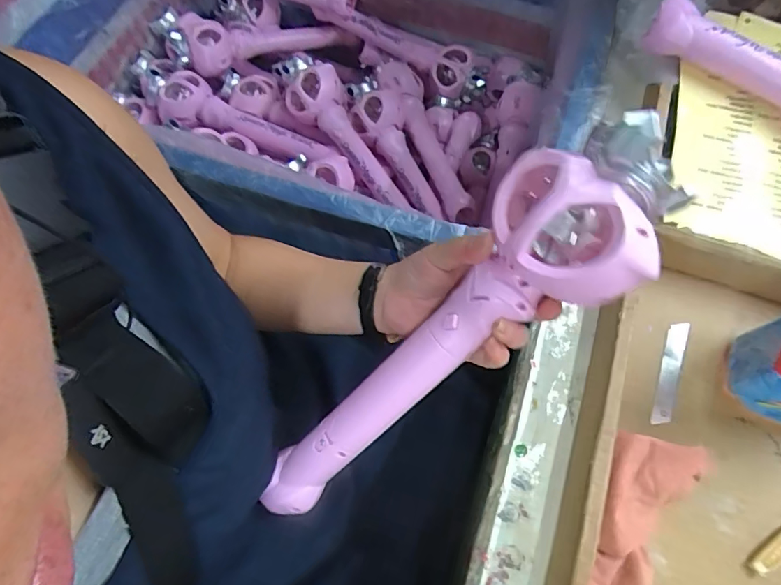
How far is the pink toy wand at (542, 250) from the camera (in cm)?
32.9
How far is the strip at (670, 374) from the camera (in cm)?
43.4
